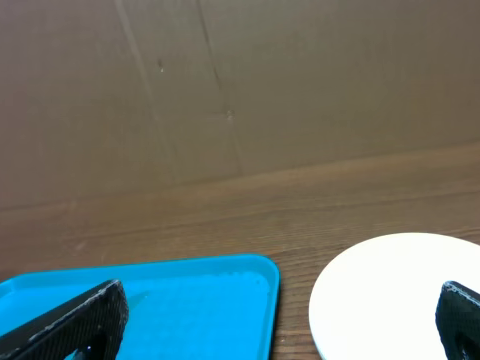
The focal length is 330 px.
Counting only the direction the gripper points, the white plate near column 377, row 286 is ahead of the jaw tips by 17.7 cm.
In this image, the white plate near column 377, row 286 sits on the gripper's right.
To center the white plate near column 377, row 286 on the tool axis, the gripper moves 9.5 cm to the right and 15.9 cm down.
